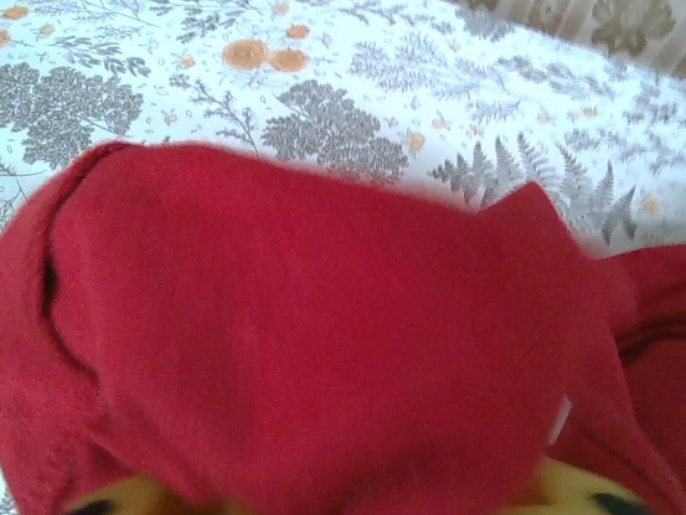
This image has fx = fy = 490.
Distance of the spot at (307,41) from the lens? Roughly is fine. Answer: ~18 in
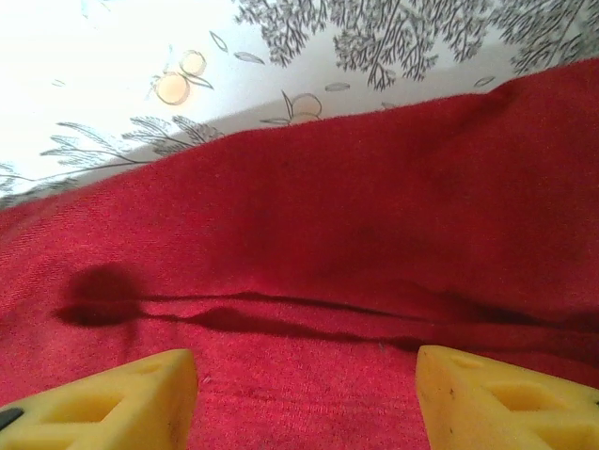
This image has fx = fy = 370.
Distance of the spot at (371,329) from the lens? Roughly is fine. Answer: ~5 in
